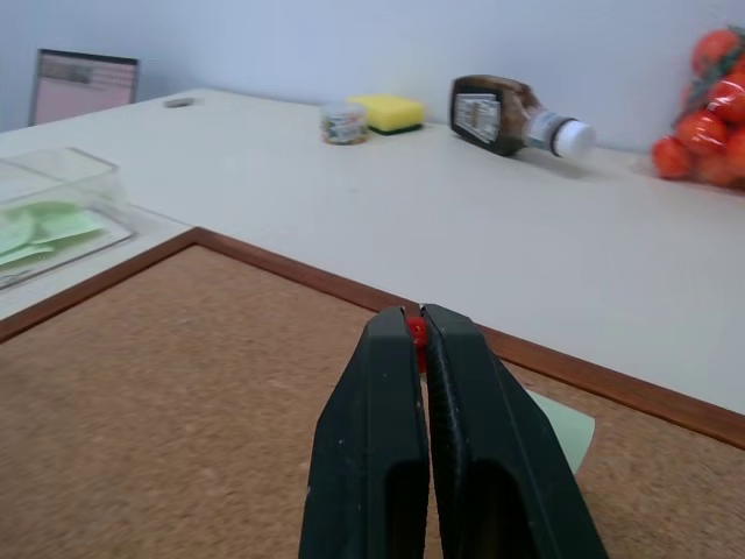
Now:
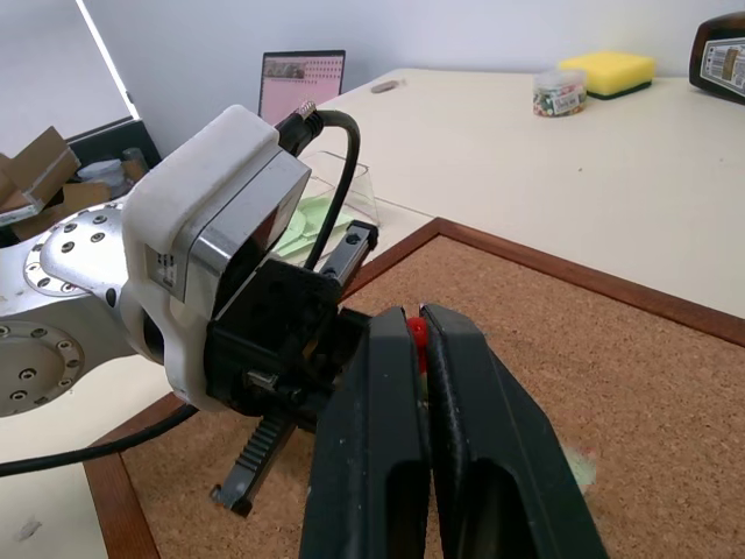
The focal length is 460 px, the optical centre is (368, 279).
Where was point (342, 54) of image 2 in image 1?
[135, 63]
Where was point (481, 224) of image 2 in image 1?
[247, 236]
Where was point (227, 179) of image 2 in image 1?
out of view
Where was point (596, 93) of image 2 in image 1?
[377, 128]
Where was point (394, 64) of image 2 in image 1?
[195, 83]
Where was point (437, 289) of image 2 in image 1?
[177, 299]
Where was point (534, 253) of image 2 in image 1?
[289, 262]
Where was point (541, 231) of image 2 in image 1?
[305, 244]
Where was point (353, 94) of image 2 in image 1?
[142, 105]
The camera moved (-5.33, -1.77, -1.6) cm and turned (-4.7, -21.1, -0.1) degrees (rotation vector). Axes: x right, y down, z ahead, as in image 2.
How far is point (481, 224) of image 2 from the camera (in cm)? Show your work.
Match in image 1: (247, 236)
Lens distortion: small
Without the rotation = (247, 236) rotated by (4.7, 21.1, 0.1) degrees = (419, 199)
Parallax in x = 419 − 481 = -62 px
Pixels from centre = 419 − 368 = 51 px
Depth = (focal length × move right − pixels from centre × move ahead) ÷ parallax = (460 × (-5.33) − 51 × (-1.6)) ÷ (-62) = (-2451.8 − (-81.6)) ÷ (-62) = -2370.2 ÷ (-62) = 38.2 cm
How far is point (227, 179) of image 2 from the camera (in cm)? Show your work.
Match in image 1: out of view, so can't triangulate
Estimated depth ≈ 10.9 cm
